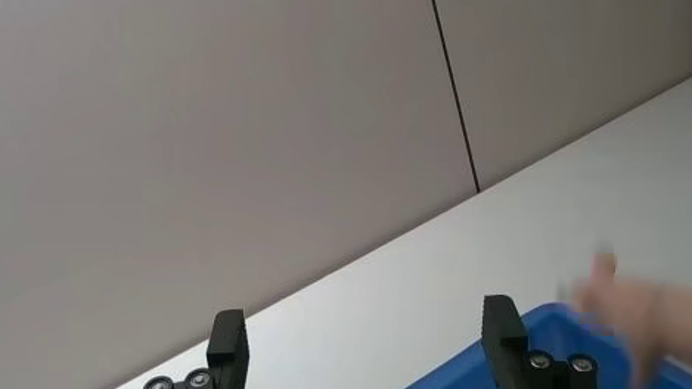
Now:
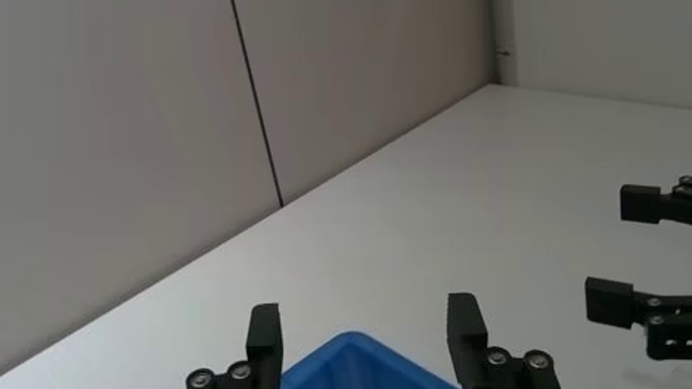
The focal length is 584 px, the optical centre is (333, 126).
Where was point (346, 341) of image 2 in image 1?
[549, 311]
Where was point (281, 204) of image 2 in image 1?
[478, 188]
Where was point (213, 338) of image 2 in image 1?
[417, 307]
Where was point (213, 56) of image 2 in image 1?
[413, 46]
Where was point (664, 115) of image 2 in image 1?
out of view
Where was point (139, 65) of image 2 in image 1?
[347, 56]
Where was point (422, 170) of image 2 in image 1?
[632, 157]
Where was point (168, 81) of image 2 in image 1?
[373, 70]
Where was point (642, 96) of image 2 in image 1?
out of view
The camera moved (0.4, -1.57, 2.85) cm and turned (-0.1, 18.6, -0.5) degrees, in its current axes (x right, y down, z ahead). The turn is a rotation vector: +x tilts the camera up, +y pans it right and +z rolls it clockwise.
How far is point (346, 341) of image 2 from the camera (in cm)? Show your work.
Same point in image 1: (549, 311)
Lens distortion: small
With the camera's turn undone = (549, 311) rotated by (0.1, -18.6, 0.5) degrees = (349, 300)
Shift in y = 300 - 341 = -41 px
Pixels from centre = 300 - 126 = 174 px
Depth = (focal length · move down - pixels from centre · move ahead) / shift = (584 · (-1.57) - 174 · 2.85) / (-41) = (-916.88 - 495.9) / (-41) = -1412.78 / (-41) = 34.5 cm
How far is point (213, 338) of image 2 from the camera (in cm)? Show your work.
Same point in image 1: (417, 307)
Lens distortion: small
With the camera's turn undone = (417, 307) rotated by (0.1, -18.6, 0.5) degrees = (224, 307)
Shift in y = 307 - 338 = -31 px
Pixels from centre = 307 - 126 = 181 px
Depth = (focal length · move down - pixels from centre · move ahead) / shift = (584 · (-1.57) - 181 · 2.85) / (-31) = (-916.88 - 515.85) / (-31) = -1432.73 / (-31) = 46.2 cm
